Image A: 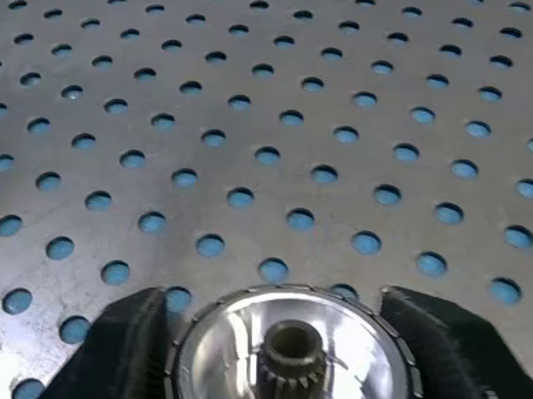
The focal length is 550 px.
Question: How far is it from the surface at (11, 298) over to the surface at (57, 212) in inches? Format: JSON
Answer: {"answer_in": 0.9}

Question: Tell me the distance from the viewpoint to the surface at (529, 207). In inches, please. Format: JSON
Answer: {"answer_in": 5.1}

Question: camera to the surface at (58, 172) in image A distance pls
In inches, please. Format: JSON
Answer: {"answer_in": 5.3}

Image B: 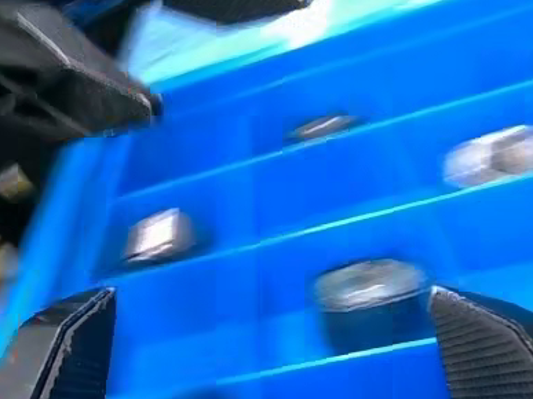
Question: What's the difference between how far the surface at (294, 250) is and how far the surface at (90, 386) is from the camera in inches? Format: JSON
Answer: {"answer_in": 3.9}

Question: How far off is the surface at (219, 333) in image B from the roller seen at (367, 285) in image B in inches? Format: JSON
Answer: {"answer_in": 2.2}

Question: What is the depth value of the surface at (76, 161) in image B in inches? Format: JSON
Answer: {"answer_in": 8.5}

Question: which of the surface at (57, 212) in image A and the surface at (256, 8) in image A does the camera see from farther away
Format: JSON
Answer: {"answer": "surface at (256, 8) in image A"}

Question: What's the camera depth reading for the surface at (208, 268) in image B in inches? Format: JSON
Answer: {"answer_in": 7.0}

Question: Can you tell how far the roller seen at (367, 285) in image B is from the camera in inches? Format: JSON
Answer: {"answer_in": 6.6}

